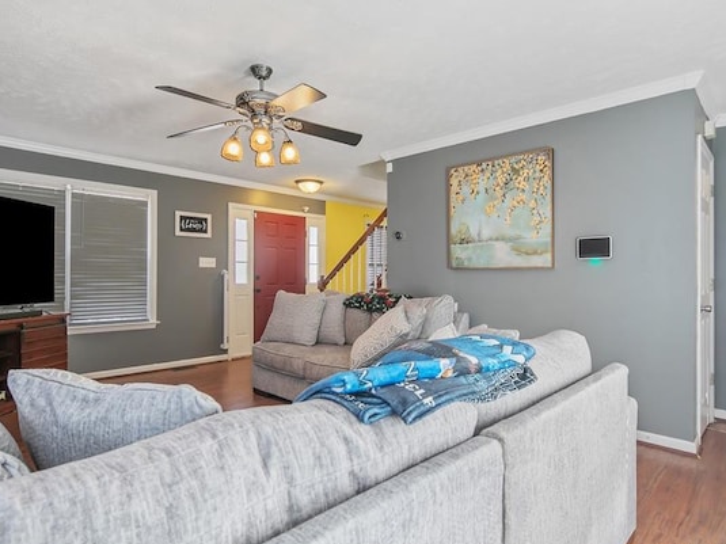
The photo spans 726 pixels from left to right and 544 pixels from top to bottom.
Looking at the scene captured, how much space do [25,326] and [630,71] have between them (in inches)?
190

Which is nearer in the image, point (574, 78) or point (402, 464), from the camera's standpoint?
point (402, 464)

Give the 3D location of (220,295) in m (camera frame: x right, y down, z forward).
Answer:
(-1.90, 0.31, 5.93)

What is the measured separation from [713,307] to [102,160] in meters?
5.99

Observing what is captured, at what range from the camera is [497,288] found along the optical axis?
391 cm

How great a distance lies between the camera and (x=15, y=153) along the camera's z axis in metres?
4.35

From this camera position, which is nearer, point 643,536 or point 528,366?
point 528,366

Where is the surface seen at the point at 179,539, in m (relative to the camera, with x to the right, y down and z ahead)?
(-0.26, 0.38, 0.63)

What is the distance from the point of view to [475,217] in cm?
402

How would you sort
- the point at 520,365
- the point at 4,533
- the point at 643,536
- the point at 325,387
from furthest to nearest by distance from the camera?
the point at 643,536, the point at 520,365, the point at 325,387, the point at 4,533

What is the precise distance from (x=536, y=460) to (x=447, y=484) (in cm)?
42

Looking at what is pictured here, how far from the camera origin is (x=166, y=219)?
5.39 metres

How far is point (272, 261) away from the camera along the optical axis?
644 cm

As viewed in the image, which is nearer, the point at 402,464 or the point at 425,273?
the point at 402,464

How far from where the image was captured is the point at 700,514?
214 centimetres

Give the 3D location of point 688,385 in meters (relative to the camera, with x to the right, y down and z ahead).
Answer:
(2.13, 0.75, 2.87)

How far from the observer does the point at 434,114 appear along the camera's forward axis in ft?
11.9

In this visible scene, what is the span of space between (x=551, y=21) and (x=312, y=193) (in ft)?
15.4

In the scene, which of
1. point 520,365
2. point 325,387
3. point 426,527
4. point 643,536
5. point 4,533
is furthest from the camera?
point 643,536

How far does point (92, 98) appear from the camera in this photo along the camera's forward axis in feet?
10.8

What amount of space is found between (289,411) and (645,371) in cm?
305

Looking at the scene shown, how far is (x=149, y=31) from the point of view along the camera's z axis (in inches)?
93.0

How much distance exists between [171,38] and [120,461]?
8.04 ft
